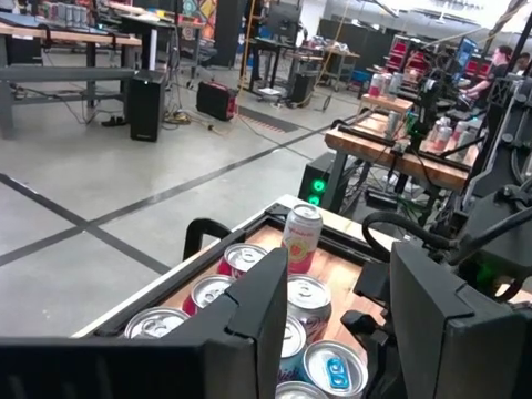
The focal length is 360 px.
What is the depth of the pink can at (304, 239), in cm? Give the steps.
True span ≈ 6.4 cm
Edge pixels: (283, 234), (317, 243)
Apparent span = √((317 − 283)² + (243 − 234)²) = 35 px
Distance from the camera = focal length × true span / apparent span = 360 × 6.4 / 35 = 65.8 cm
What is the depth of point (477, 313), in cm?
6.5
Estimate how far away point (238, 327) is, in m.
0.061
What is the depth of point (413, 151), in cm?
175.7
